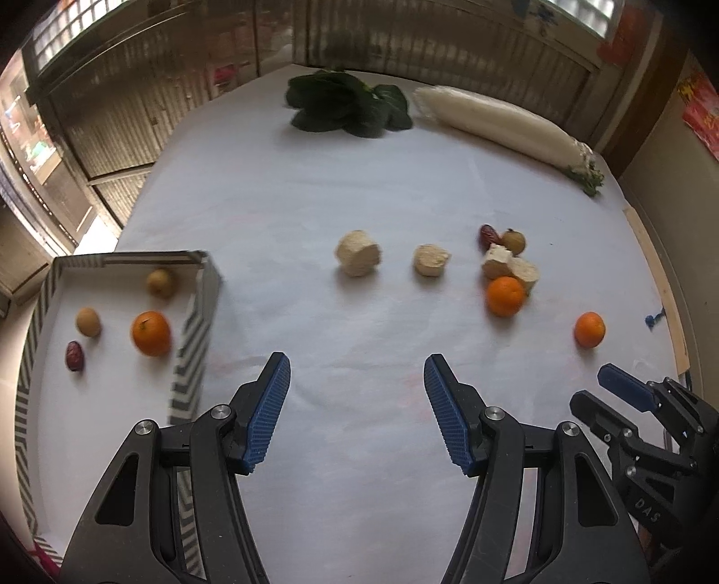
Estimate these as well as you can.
Is the spot at pixel [435, 347] or the spot at pixel [438, 206] the nearer one?
Answer: The spot at pixel [435, 347]
Does the spot at pixel [283, 301] appear closer to the camera than the spot at pixel [530, 219] in this picture? True or false?
Answer: True
Tell me whether the spot at pixel [288, 483] is closer to the camera than the spot at pixel [271, 281]. True or false?
Answer: True
Work out how far the spot at pixel [338, 57] is from the camera's viewpoint. Round it.
Answer: 39 cm
